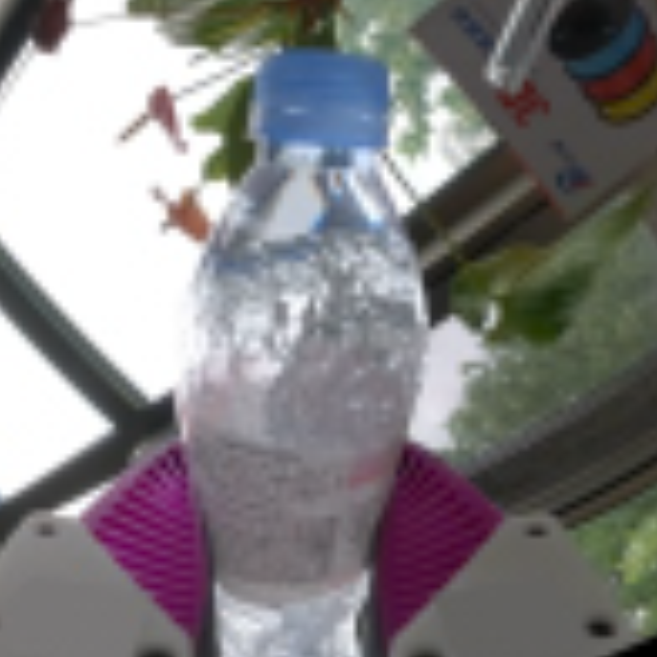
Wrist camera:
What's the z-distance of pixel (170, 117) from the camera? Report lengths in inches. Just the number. 17.3
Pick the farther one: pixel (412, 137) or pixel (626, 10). pixel (412, 137)
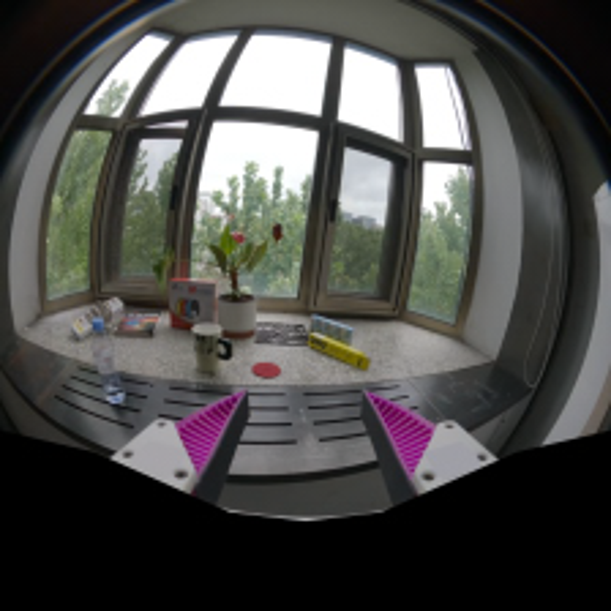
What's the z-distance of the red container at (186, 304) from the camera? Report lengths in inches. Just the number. 36.0
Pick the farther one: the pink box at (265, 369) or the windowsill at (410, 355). windowsill
